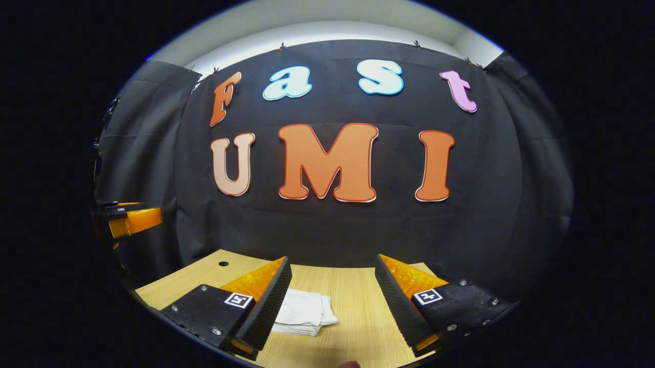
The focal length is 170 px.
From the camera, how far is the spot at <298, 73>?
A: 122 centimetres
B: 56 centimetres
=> B
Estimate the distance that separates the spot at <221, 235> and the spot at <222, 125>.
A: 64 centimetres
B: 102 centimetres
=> A
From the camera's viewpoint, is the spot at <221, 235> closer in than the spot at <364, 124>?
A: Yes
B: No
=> B
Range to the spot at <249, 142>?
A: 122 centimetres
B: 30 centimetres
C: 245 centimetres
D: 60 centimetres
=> D
